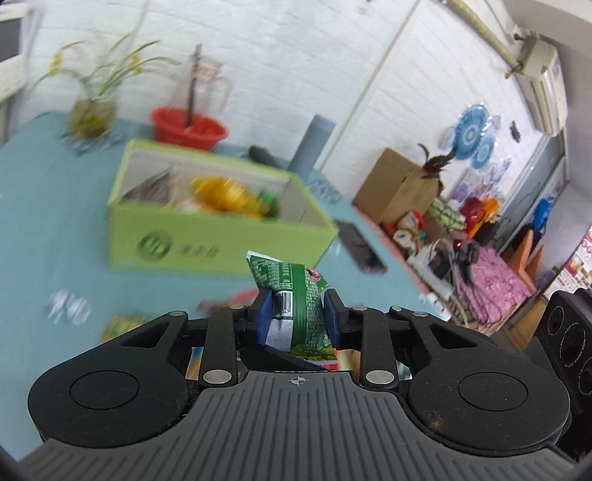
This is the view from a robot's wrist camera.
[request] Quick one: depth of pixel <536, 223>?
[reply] About 2251 mm from the camera.
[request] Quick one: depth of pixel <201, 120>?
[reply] About 594 mm from the camera.
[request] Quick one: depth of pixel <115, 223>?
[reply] About 226 mm from the camera.
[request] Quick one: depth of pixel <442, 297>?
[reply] About 762 mm from the camera.
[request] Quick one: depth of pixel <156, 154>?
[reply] About 346 mm from the camera.
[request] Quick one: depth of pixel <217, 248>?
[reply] About 304 mm from the camera.
